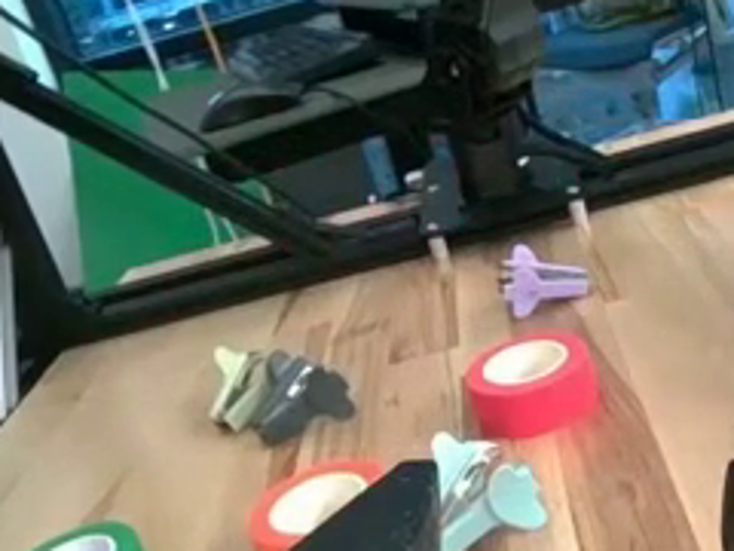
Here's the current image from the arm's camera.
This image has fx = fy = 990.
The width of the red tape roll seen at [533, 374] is 0.063 m.
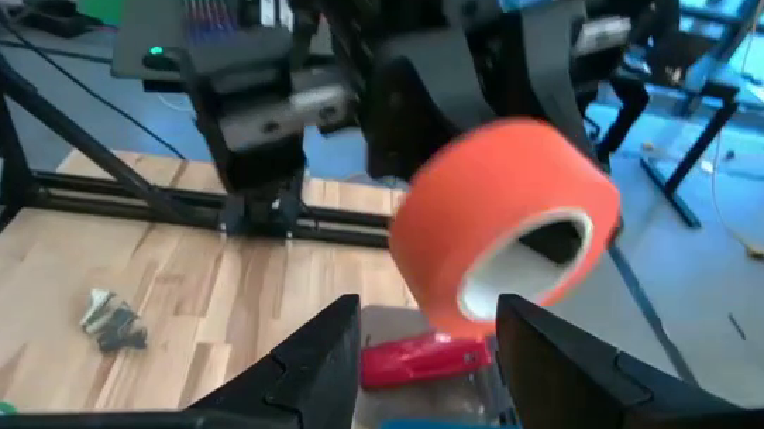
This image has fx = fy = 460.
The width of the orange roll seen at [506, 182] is 0.058 m.
